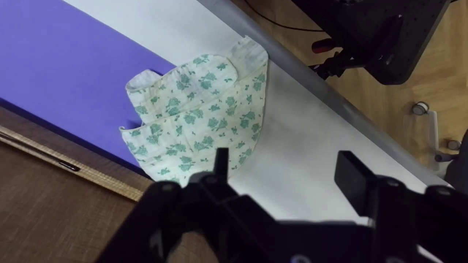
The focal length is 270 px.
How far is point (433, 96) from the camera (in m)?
1.64
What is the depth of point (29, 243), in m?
0.22
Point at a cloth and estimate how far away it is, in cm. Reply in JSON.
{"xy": [199, 104], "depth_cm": 37.7}
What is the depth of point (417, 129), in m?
1.64
